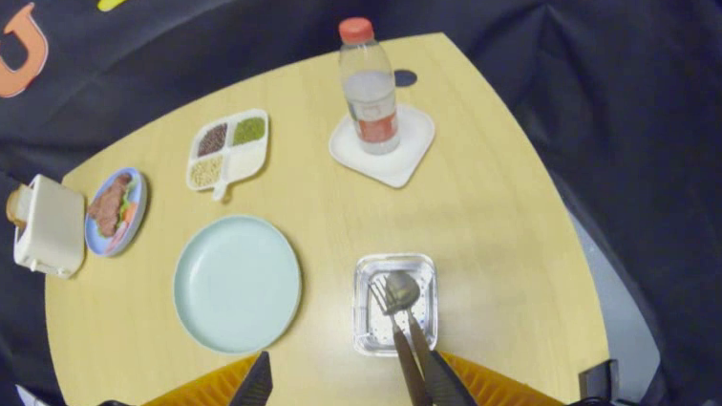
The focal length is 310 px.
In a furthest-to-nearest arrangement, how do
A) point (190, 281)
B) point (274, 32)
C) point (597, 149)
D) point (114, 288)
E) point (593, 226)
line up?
point (593, 226), point (597, 149), point (274, 32), point (114, 288), point (190, 281)

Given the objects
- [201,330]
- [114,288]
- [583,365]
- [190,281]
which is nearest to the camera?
[583,365]

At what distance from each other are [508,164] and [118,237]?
2.159 feet

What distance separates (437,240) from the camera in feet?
1.178

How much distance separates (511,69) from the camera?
0.759 metres

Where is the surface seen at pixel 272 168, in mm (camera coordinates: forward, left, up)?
(465, 137, 63)

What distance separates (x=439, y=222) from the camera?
371mm

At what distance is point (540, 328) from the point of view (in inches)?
11.00

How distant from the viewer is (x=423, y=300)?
319mm

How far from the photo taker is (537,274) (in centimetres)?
31.2

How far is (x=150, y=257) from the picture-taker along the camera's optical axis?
1.403ft

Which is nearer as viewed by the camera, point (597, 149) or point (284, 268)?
point (284, 268)

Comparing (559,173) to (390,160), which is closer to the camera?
(390,160)

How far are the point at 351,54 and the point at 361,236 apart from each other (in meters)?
0.242

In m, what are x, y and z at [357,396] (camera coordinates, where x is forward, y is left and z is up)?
(0.282, 0.003, -0.250)

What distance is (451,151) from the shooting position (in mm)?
419

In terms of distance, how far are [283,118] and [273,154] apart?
3.57 inches

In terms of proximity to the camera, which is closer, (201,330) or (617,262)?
(201,330)

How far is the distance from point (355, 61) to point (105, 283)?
0.611m

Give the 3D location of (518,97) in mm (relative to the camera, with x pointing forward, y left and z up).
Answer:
(865, -515, 408)

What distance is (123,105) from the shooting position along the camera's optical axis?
23.18 inches

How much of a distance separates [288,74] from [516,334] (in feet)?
2.174

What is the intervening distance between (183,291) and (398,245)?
0.312m
